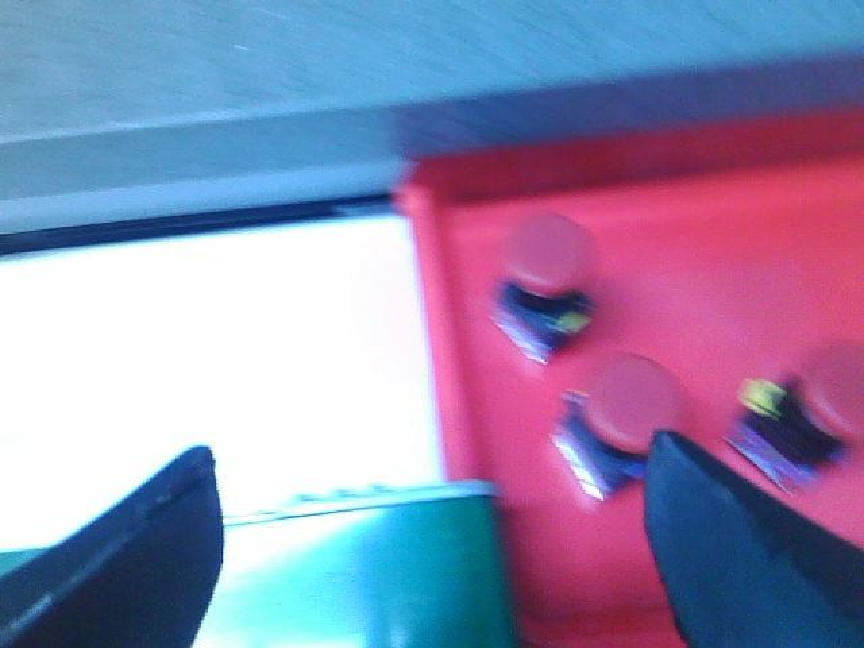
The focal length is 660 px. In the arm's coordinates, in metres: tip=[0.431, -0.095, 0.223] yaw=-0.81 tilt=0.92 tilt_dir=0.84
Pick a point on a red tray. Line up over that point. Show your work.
Red tray: at (726, 226)
Going straight down, the gripper lands at: (483, 604)
Offset right in the image ≈ 0.147 m
Offset up in the image ≈ 0.196 m
Image right, in the arm's axes = (cos(yaw), sin(yaw)) = (cos(-0.81), sin(-0.81)) = (0.689, -0.724)
Image up, in the arm's axes = (-sin(yaw), cos(yaw)) = (0.724, 0.689)
Move = offset right * image right + offset up * image up = 0.147 * (0.689, -0.724) + 0.196 * (0.724, 0.689) = (0.243, 0.029) m
Target = tip + move = (0.431, -0.095) + (0.243, 0.029) = (0.674, -0.066) m
Distance to move = sqrt(0.243^2 + 0.029^2) = 0.245 m
Lined up to begin with (within 0.02 m)? 0.245 >= 0.02, so no
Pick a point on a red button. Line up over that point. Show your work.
Red button: at (635, 401)
Going straight down, the gripper lands at: (483, 604)
Offset right in the image ≈ 0.063 m
Offset up in the image ≈ 0.067 m
Image right, in the arm's axes = (cos(yaw), sin(yaw)) = (cos(-0.81), sin(-0.81)) = (0.689, -0.724)
Image up, in the arm's axes = (-sin(yaw), cos(yaw)) = (0.724, 0.689)
Move = offset right * image right + offset up * image up = 0.063 * (0.689, -0.724) + 0.067 * (0.724, 0.689) = (0.092, 0.001) m
Target = tip + move = (0.431, -0.095) + (0.092, 0.001) = (0.523, -0.094) m
Distance to move = sqrt(0.092^2 + 0.001^2) = 0.092 m
Lined up to begin with (within 0.02 m)? 0.092 >= 0.02, so no
